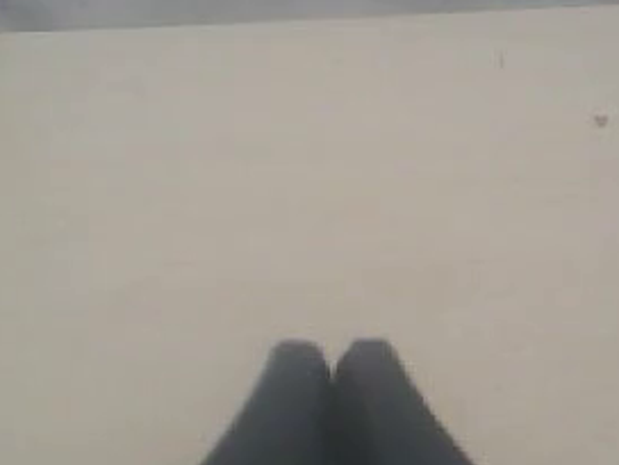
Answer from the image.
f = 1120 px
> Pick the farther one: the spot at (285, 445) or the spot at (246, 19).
spot at (246, 19)
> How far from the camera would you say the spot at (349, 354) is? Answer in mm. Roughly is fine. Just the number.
439
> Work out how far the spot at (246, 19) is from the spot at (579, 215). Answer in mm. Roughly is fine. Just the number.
655
